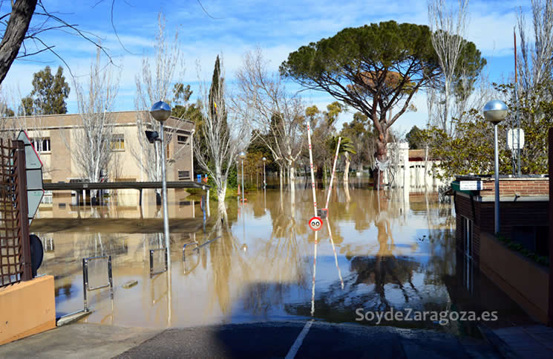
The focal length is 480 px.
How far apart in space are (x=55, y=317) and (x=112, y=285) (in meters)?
3.19

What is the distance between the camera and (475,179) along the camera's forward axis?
11742mm

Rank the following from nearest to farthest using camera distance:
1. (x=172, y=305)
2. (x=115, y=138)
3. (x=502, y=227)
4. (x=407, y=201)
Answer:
(x=172, y=305)
(x=502, y=227)
(x=407, y=201)
(x=115, y=138)

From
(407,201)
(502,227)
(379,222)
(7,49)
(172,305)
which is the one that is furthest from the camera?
(407,201)

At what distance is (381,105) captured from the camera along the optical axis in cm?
4153

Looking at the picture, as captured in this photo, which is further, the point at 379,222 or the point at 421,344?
the point at 379,222

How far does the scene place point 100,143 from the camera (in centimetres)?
3678

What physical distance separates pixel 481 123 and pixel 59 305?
14.7m

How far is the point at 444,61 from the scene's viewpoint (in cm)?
3011

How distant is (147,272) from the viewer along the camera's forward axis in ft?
38.3

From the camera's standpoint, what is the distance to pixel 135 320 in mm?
7812

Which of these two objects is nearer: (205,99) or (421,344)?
(421,344)

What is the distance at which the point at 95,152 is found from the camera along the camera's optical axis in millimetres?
36625

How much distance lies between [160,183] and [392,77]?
85.0ft

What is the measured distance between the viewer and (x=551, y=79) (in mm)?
18422

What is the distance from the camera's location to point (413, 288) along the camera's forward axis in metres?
9.80

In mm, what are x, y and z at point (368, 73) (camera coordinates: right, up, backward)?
(7386, 8518, -38844)

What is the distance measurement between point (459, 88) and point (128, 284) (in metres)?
29.3

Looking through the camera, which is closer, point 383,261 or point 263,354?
point 263,354

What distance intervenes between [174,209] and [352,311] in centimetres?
2212

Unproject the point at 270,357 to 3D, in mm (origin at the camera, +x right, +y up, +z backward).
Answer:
(-66, -1976, -5391)

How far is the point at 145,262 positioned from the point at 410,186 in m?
40.7

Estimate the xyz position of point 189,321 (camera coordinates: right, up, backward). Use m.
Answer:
(-1.39, -2.27, -7.74)
